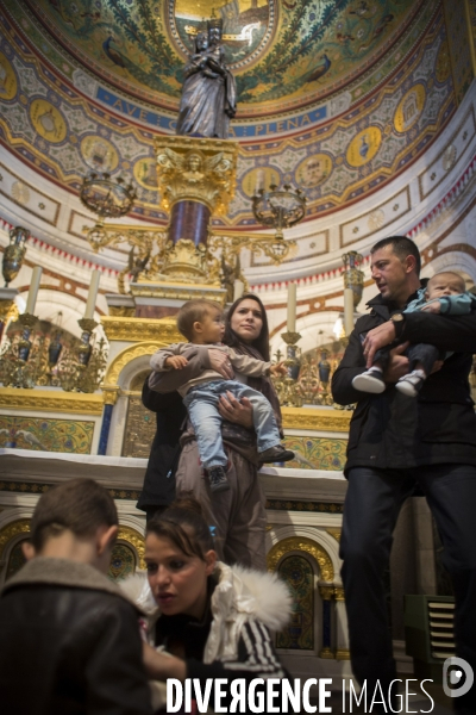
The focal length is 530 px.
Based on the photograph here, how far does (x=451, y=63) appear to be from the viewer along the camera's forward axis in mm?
8570

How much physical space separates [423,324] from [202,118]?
5.63m

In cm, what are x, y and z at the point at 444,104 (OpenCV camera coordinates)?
(346, -424, 883)

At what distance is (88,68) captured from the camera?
1124 centimetres

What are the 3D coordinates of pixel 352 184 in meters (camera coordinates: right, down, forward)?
(2.33, -3.51, 10.69)

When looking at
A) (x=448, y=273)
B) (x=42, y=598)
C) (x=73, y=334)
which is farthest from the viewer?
(x=73, y=334)

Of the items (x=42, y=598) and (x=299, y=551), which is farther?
(x=299, y=551)

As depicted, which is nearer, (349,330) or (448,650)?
(448,650)

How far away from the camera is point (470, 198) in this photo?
7504 millimetres

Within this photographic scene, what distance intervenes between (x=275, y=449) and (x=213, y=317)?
605mm

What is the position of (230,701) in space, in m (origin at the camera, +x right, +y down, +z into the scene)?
(-0.02, 0.67, 1.02)

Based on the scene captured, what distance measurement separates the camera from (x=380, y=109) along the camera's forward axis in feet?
34.4

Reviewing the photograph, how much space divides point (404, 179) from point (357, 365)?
8869 mm

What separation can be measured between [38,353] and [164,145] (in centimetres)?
248

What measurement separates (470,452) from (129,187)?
4.98m

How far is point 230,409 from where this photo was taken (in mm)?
1801

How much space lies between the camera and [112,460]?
2312 mm

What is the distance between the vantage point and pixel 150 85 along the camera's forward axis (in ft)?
39.4

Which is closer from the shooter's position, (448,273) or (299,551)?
(448,273)

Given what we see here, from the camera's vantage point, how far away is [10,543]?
2.21 meters

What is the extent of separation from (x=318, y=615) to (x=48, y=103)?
36.4 ft

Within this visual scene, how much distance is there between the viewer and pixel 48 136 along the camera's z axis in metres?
10.4

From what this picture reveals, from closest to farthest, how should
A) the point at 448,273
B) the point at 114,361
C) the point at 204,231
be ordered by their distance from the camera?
the point at 448,273 → the point at 114,361 → the point at 204,231
